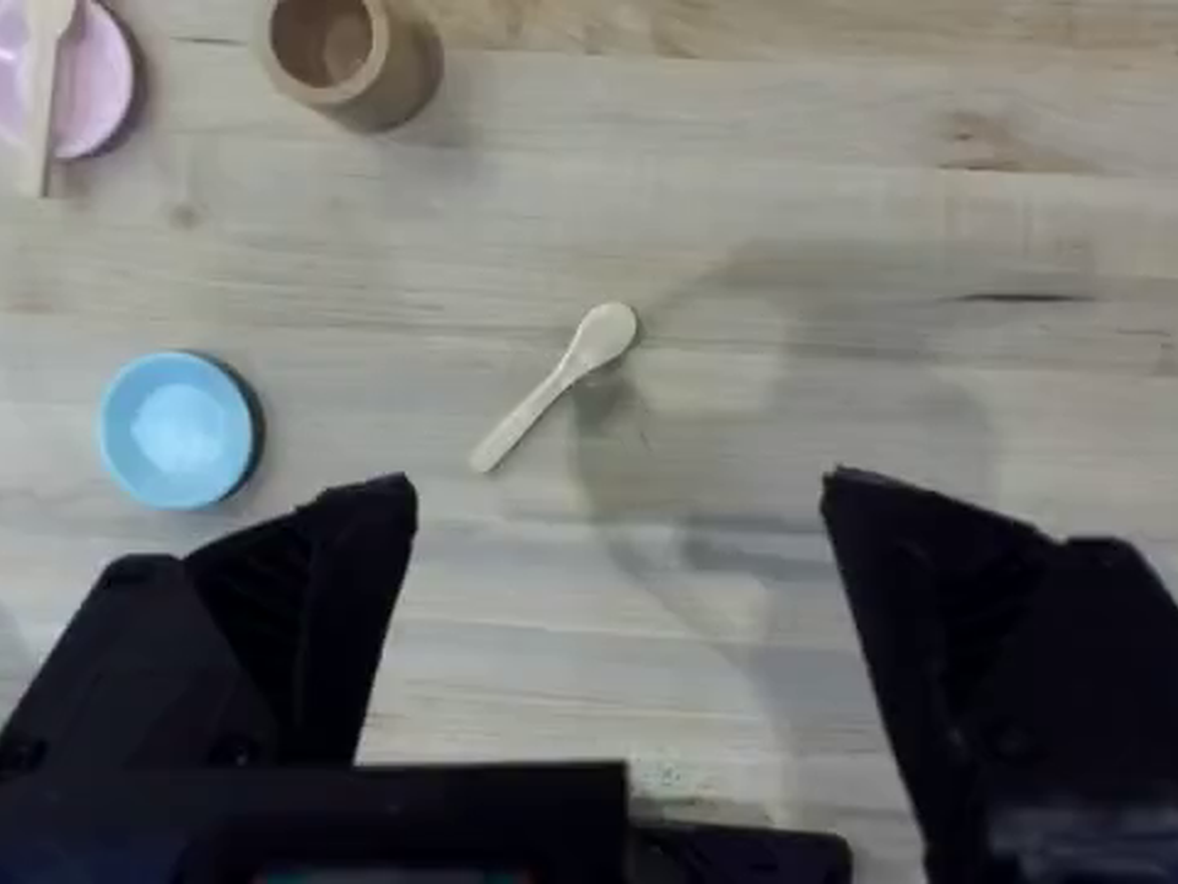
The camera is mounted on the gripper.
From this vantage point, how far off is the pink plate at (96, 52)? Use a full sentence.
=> The pink plate at (96, 52) has a depth from the camera of 42.9 centimetres.
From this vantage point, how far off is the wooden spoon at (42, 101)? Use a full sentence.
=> The wooden spoon at (42, 101) has a depth from the camera of 43.1 centimetres.
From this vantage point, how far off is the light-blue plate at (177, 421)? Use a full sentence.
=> The light-blue plate at (177, 421) has a depth from the camera of 45.0 centimetres.
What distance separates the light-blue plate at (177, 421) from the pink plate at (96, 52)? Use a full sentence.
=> The Euclidean distance from the light-blue plate at (177, 421) to the pink plate at (96, 52) measures 18.0 centimetres.
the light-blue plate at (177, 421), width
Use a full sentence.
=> The breadth of the light-blue plate at (177, 421) is about 8.0 centimetres.
